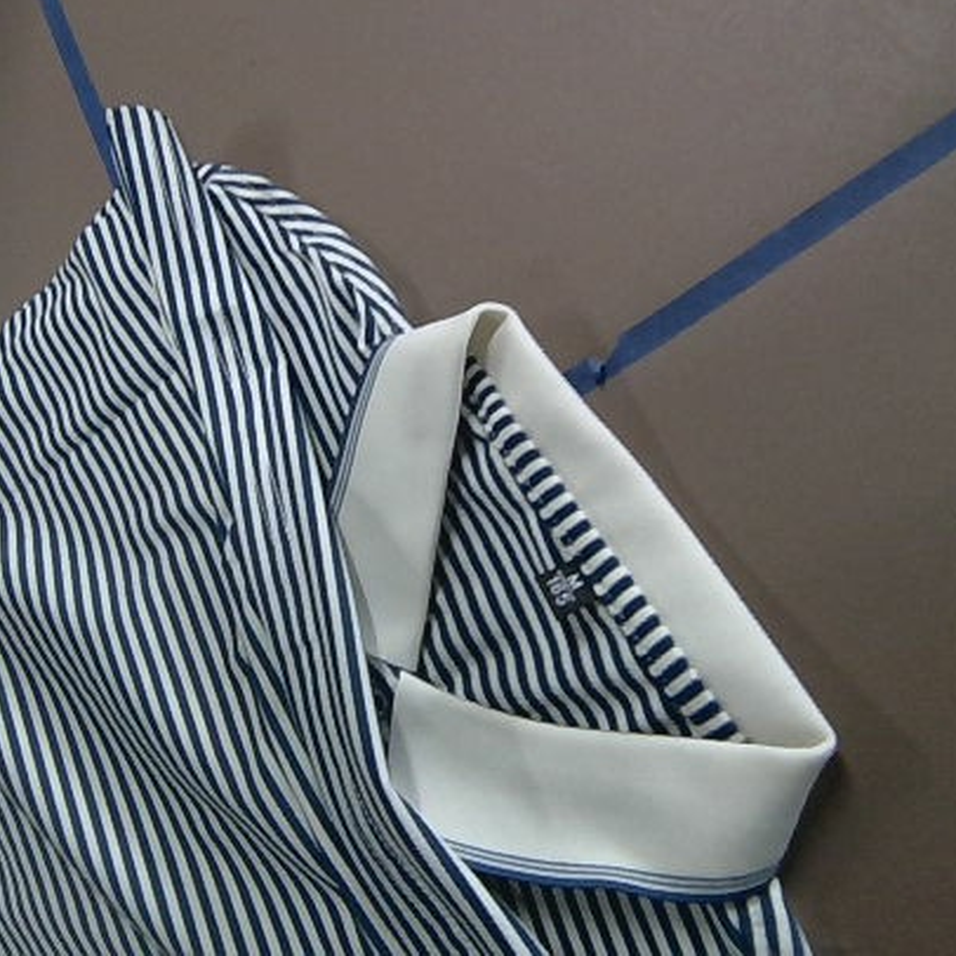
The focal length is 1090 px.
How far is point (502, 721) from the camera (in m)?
0.322
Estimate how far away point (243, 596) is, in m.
0.369
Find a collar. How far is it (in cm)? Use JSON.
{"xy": [667, 815], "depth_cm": 28.9}
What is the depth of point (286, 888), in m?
0.353
